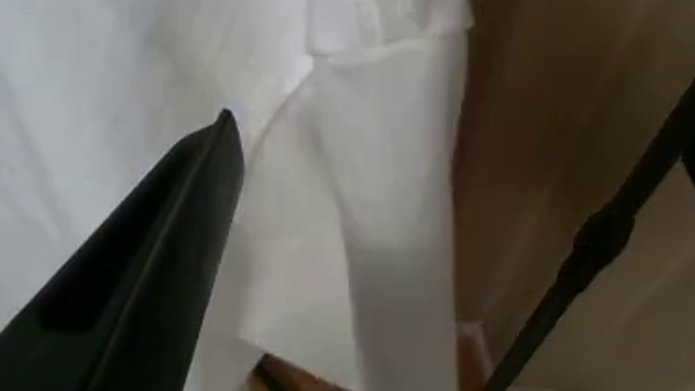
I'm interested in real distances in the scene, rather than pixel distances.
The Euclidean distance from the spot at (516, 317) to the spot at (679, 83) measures 63.8cm.
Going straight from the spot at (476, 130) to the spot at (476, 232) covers 25.9cm.
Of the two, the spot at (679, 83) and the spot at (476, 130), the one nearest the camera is the spot at (679, 83).
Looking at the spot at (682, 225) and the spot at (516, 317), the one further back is the spot at (516, 317).
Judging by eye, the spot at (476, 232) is 112.9cm from the camera.
